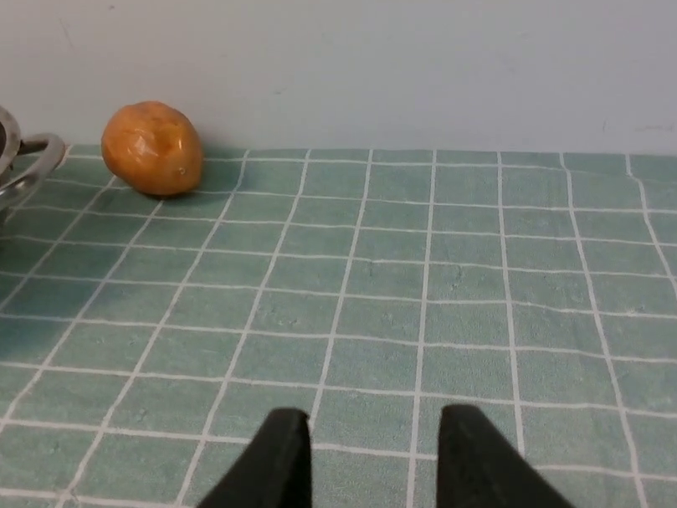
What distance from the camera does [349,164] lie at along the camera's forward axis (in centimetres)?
58.0

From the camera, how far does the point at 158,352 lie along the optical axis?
40.4 cm

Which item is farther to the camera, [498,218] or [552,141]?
[552,141]

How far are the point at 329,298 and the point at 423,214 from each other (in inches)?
4.39

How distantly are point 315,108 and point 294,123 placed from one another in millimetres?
22

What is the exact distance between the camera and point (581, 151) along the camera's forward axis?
1.894ft

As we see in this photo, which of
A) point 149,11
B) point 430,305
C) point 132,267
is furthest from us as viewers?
point 149,11

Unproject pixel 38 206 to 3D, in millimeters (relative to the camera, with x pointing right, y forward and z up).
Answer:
(-212, 544, 34)

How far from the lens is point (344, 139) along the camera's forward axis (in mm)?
595

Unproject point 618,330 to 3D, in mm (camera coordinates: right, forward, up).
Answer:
(149, 403, -41)

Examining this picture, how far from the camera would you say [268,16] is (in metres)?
0.547

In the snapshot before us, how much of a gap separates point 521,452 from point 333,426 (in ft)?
0.282

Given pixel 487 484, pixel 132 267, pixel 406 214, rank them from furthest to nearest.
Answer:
1. pixel 406 214
2. pixel 132 267
3. pixel 487 484

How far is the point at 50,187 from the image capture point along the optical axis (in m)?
0.567

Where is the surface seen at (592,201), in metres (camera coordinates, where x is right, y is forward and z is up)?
(0.174, 0.520, 0.036)

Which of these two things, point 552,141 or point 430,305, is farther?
point 552,141

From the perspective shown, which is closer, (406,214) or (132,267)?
(132,267)

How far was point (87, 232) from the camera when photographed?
51.0cm

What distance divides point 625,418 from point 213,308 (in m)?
0.226

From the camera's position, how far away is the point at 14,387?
386 millimetres

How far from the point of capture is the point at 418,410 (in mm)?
360

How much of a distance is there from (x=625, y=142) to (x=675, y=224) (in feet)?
0.327

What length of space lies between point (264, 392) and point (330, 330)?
5.7 cm
